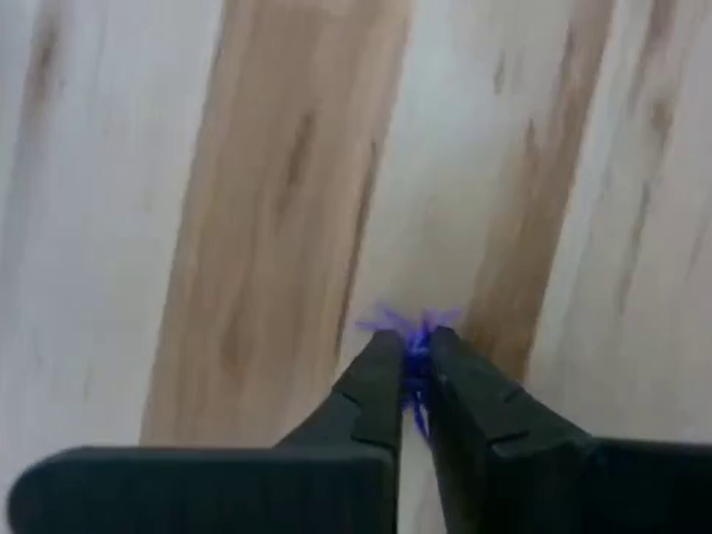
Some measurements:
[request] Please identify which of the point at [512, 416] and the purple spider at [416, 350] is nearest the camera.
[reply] The point at [512, 416].
